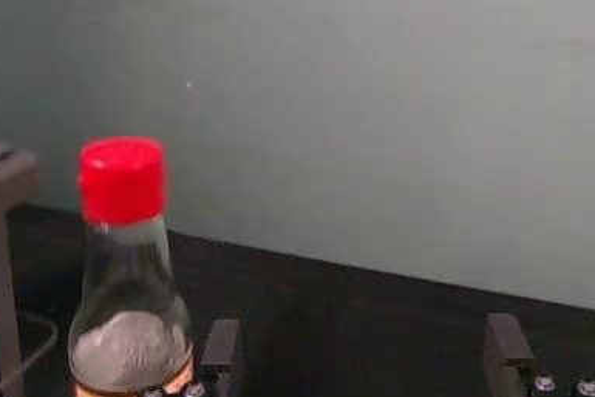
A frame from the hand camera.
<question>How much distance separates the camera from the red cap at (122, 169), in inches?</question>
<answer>Roughly 8 in from the viewpoint.</answer>
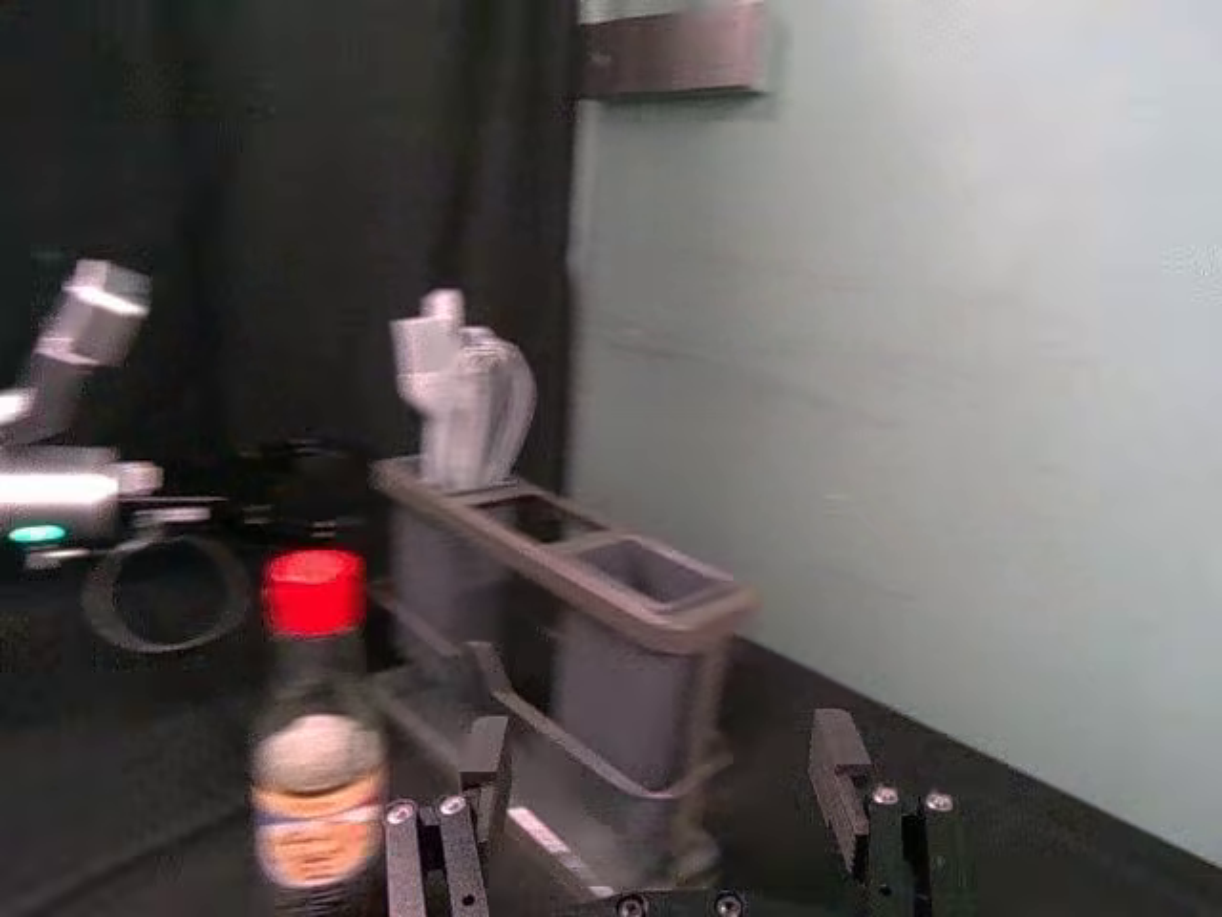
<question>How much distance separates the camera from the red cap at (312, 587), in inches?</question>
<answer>Roughly 11 in from the viewpoint.</answer>
